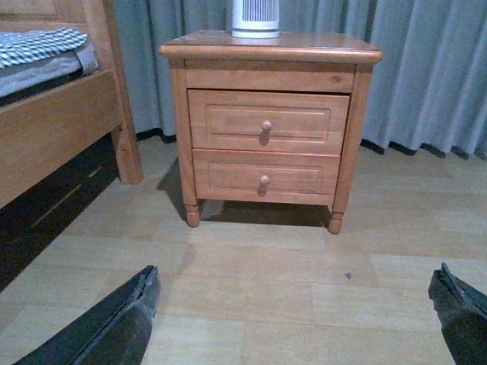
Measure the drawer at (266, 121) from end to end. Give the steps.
Physical size ≈ 36.4 cm
Edge pixels: (190, 118), (345, 125)
Size in the image = √((345 - 190)² + (125 - 118)²) = 155 px
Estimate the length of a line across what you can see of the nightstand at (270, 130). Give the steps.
Physical size ≈ 43.5 cm
Edge pixels: (176, 126), (360, 134)
Size in the image = √((360 - 176)² + (134 - 126)²) = 184 px
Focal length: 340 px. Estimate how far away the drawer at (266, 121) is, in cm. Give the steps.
Distance = focal length × physical size / size in the image = 340 × 36.4 / 155 = 79.8 cm
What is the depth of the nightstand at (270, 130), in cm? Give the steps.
Distance = focal length × physical size / size in the image = 340 × 43.5 / 184 = 80.4 cm
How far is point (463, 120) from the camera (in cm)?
133.6
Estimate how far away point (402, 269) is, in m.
0.848
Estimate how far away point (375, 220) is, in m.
1.038
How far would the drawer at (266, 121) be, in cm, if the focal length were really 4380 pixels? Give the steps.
Distance = focal length × physical size / size in the image = 4380 × 36.4 / 155 = 1028.6 cm
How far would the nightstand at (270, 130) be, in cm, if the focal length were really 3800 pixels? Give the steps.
Distance = focal length × physical size / size in the image = 3800 × 43.5 / 184 = 898.4 cm
